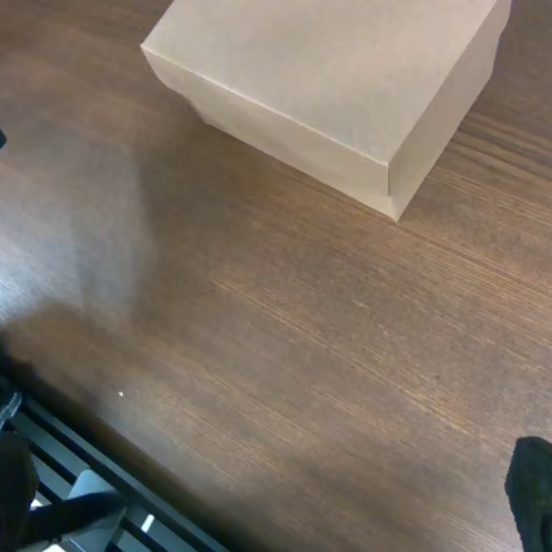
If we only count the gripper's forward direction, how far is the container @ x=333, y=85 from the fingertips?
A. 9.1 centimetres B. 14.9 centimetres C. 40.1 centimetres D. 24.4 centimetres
D.
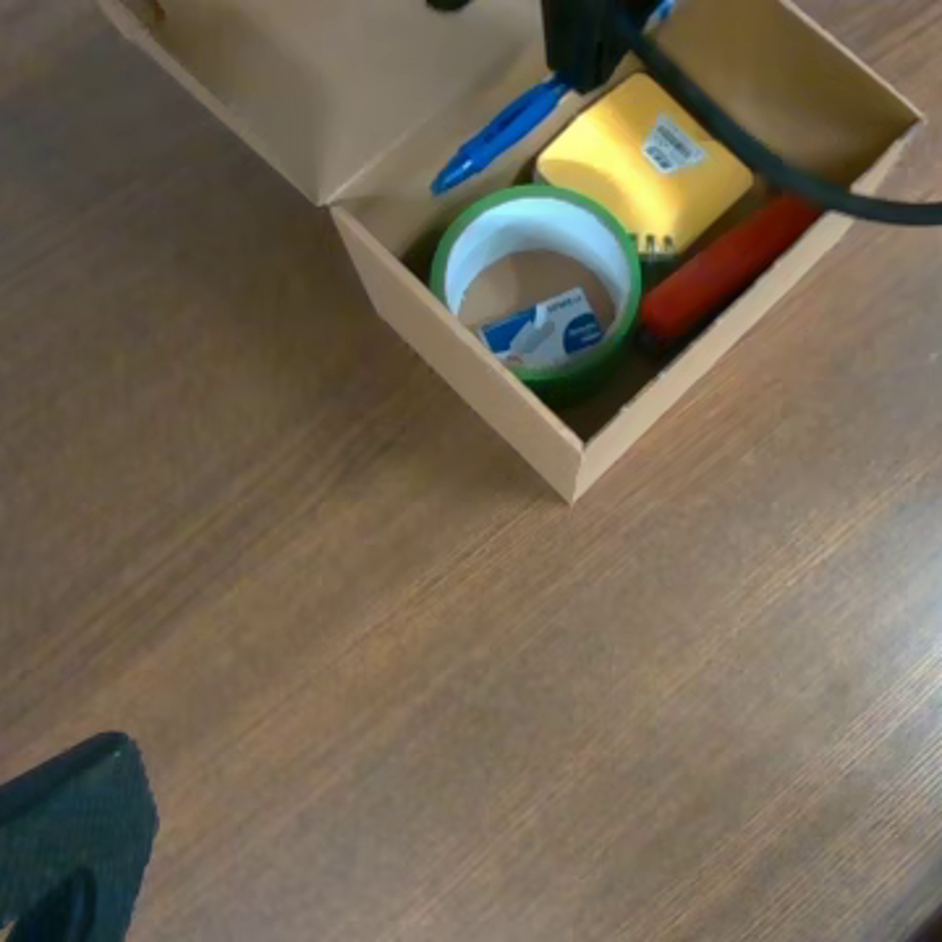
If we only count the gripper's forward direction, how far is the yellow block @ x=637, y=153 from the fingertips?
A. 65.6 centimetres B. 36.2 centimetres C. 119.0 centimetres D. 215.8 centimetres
B.
